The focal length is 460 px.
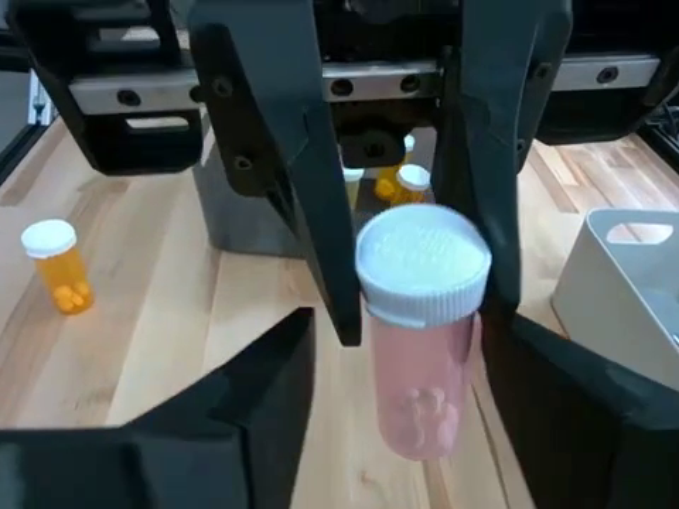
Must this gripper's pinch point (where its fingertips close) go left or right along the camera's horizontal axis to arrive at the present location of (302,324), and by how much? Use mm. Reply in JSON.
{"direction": "left", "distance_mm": 24}

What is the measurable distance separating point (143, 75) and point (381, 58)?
65 millimetres

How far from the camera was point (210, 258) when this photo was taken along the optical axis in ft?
1.177

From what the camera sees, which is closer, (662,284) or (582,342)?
(582,342)

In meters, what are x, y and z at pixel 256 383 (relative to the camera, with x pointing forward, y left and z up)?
(0.069, 0.012, -0.019)

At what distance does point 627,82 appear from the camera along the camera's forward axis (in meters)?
0.135

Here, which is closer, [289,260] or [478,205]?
[478,205]

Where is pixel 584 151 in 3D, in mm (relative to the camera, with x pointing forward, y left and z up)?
(557, -307, 128)

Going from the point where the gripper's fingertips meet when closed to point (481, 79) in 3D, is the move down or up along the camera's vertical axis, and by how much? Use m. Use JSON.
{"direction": "up", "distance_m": 0.056}

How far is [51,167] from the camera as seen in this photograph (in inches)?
16.45

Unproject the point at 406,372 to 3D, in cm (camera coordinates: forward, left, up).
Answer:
(9.0, -1.3, -2.3)

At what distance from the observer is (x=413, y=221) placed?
0.275ft

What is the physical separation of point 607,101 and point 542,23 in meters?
0.058

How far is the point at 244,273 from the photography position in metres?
0.350

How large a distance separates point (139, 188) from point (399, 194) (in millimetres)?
226

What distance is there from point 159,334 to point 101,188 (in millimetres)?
171

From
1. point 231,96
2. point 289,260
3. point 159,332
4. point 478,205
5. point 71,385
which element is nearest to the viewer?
point 478,205

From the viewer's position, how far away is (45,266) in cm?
28.0

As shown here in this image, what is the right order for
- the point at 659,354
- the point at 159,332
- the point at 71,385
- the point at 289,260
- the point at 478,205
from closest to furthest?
1. the point at 478,205
2. the point at 659,354
3. the point at 71,385
4. the point at 159,332
5. the point at 289,260

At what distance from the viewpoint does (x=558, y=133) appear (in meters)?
0.148

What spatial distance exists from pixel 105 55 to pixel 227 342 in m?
0.208

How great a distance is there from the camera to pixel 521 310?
1.153 feet

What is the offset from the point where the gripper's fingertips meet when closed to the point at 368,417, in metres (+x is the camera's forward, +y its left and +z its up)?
(0.166, -0.001, -0.079)

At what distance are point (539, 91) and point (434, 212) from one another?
58 mm

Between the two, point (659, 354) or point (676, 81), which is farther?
point (659, 354)

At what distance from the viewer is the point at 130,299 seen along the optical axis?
0.323 meters

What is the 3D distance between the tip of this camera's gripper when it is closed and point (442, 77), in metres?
0.071
